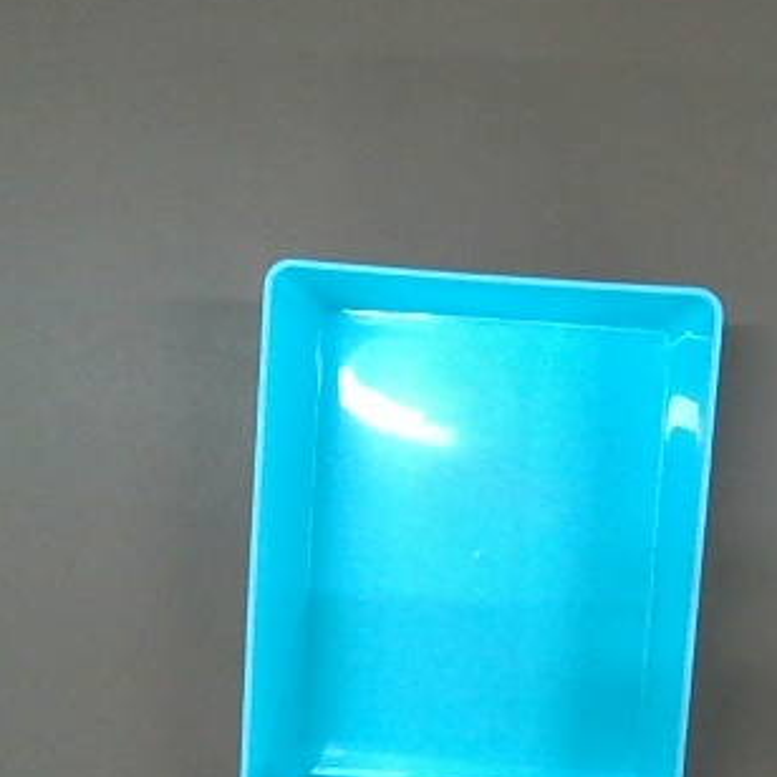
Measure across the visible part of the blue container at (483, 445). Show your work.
Actual span ≈ 24.6 cm
Opposite edges: (253, 553), (698, 583)
Span in pixels = √((698 − 253)² + (583 − 553)²) = 446 px
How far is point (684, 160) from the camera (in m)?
0.604
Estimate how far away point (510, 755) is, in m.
0.634
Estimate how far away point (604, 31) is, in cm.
59.7
